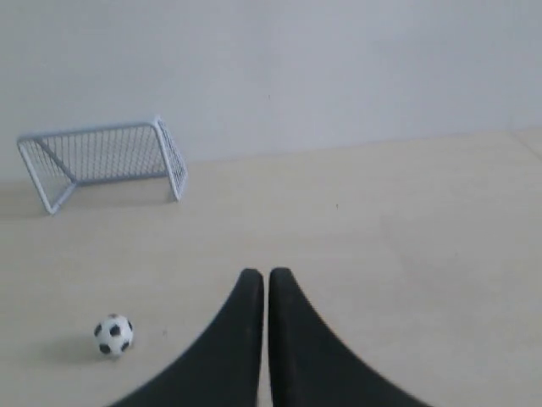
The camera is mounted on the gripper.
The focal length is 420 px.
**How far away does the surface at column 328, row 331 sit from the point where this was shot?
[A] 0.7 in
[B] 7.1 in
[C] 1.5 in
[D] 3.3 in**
[D]

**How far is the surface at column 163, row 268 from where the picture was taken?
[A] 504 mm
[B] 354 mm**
[A]

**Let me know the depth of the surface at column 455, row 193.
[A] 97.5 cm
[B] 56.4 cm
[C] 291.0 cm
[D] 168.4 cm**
[B]

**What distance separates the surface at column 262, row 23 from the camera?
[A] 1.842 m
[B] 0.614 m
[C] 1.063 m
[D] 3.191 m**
[B]

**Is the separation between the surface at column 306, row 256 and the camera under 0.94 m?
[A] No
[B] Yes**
[B]

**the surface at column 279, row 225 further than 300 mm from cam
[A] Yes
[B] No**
[A]

